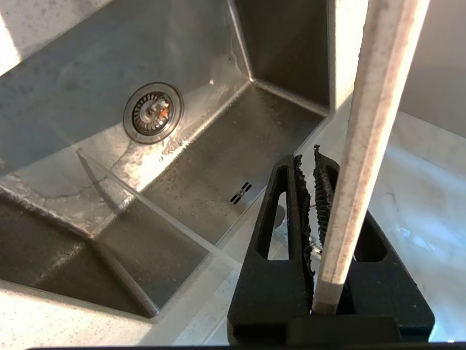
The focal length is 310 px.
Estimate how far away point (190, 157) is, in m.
0.636
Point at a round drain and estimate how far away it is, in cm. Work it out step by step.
Pixel: (153, 111)
Edge pixels: (129, 136), (175, 89)
Span in the image = √((175 − 129)² + (136 − 89)²) = 66 px
Real span ≈ 11.6 cm
Depth = focal length × real span / span in the image = 310 × 11.6 / 66 = 54.5 cm
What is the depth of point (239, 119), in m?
0.676
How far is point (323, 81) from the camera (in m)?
0.602
